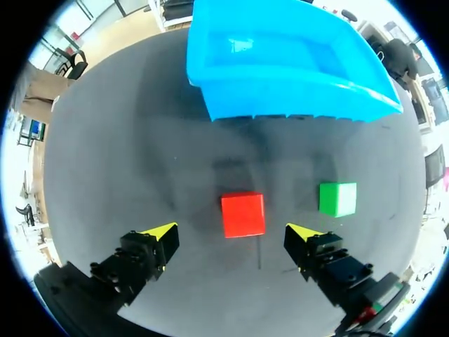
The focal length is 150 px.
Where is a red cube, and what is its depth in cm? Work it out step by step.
Position in the image: (242, 207)
Edges: (222, 216), (264, 212)
Span in the image = sqrt((264 - 222)^2 + (216 - 212)^2) = 42 px
Actual span: about 2.9 cm
Distance from the camera = focal length * actual span / span in the image = 150 * 2.9 / 42 = 10.4 cm
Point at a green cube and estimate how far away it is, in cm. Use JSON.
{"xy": [337, 196], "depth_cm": 10.0}
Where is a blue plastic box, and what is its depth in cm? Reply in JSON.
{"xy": [265, 57], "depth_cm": 13.0}
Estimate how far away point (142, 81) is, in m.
0.132
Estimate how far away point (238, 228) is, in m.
0.097
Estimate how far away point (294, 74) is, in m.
0.060
